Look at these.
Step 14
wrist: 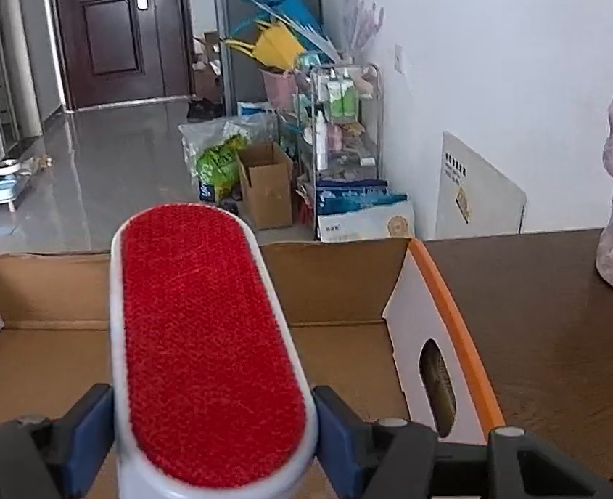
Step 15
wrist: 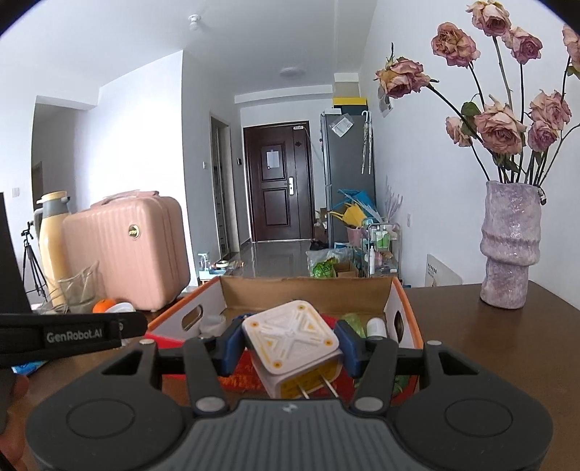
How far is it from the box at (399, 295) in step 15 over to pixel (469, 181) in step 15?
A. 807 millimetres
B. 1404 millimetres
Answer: A.
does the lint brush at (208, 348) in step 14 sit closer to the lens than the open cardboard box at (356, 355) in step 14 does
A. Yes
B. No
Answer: A.
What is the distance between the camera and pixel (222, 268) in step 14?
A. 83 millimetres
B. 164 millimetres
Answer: B.
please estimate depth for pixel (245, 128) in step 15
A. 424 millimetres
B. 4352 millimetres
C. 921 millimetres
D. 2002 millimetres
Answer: B.
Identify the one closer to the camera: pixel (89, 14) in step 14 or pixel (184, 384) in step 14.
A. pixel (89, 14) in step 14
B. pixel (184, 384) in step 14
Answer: B.
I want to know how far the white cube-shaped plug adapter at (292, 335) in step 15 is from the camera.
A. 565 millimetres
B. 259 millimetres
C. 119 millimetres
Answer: C.
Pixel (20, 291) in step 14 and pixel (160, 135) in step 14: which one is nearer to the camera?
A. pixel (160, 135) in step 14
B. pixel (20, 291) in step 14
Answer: B.
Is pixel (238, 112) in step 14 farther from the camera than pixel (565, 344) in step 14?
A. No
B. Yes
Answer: B.
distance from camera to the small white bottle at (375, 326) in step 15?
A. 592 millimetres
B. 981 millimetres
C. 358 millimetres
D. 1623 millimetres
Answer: C.
